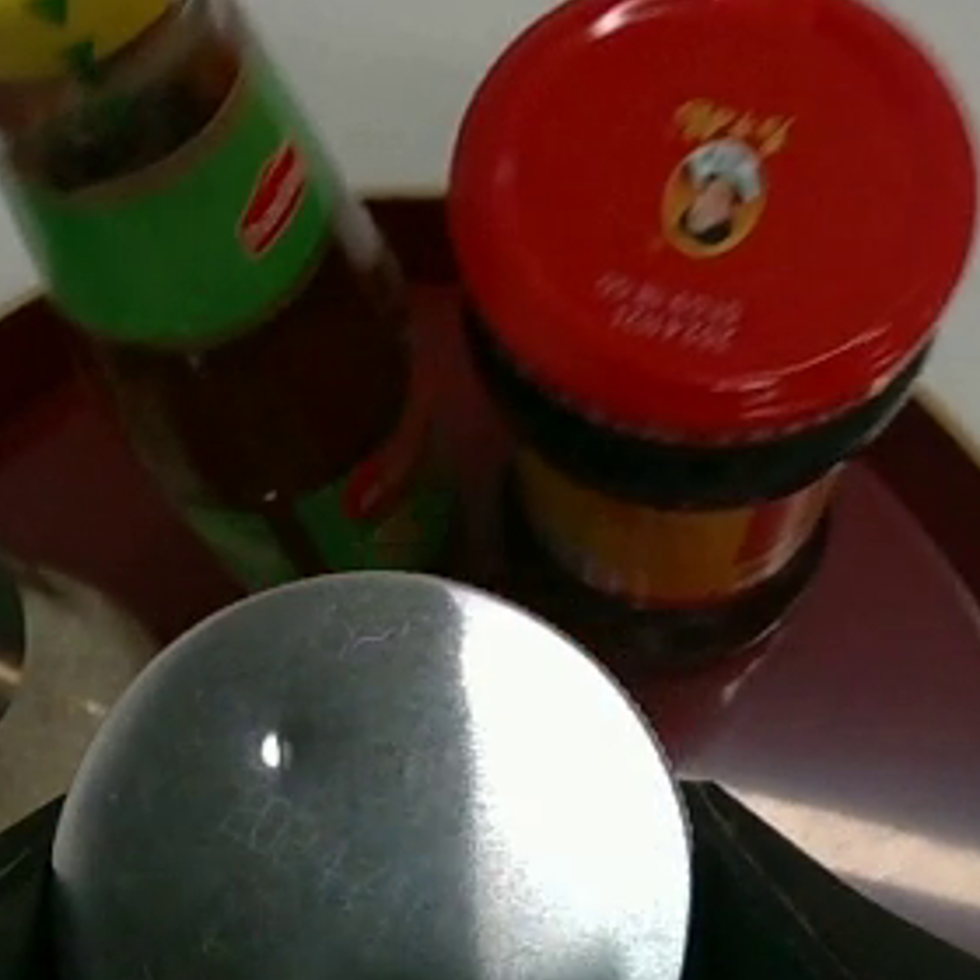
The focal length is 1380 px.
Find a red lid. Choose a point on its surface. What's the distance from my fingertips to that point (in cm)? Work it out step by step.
Where the fingertips would meet: at (390, 821), depth: about 14.9 cm
Red lid: at (715, 166), depth: about 17.0 cm
Forward = object depth - fingertip depth = 17.0 - 14.9 = 2.1 cm
Right of the fingertips: about 3.9 cm
Down from the fingertips: about -7.8 cm
Distance = sqrt(forward^2 + right^2 + down^2) = sqrt(2.1^2 + 3.9^2 + (-7.8)^2) = 9.0 cm
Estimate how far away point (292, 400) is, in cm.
19.8
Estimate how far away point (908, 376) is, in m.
0.175
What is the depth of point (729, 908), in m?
0.117
